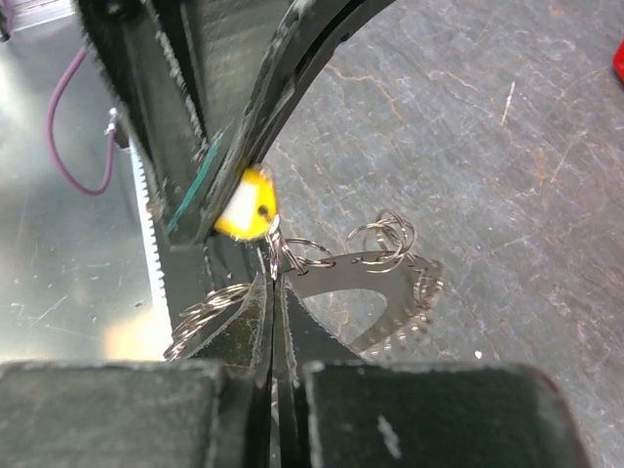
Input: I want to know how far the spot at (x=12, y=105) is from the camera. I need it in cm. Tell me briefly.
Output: The spot at (x=12, y=105) is at a depth of 56.8 centimeters.
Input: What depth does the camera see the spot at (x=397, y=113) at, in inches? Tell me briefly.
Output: From the viewpoint of this photo, the spot at (x=397, y=113) is 21.0 inches away.
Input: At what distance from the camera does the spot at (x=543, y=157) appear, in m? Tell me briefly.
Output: The distance from the camera to the spot at (x=543, y=157) is 0.502 meters.
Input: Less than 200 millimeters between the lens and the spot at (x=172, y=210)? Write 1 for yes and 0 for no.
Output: 1
